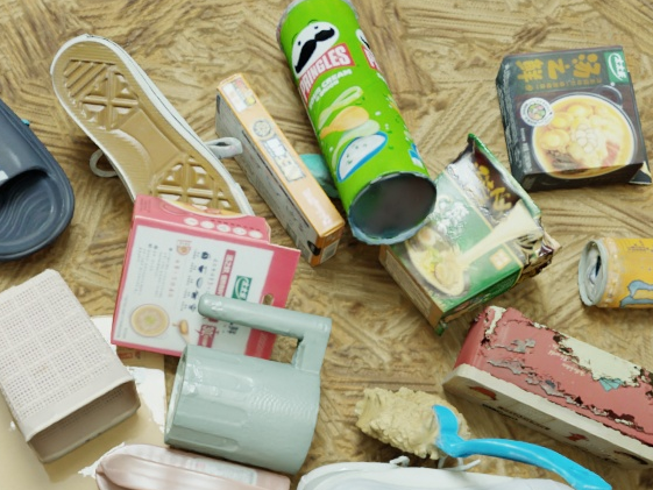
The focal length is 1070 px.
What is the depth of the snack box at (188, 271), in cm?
82.5
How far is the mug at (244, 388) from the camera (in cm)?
81.0
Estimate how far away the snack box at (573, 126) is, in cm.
92.1
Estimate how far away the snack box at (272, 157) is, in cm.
87.4
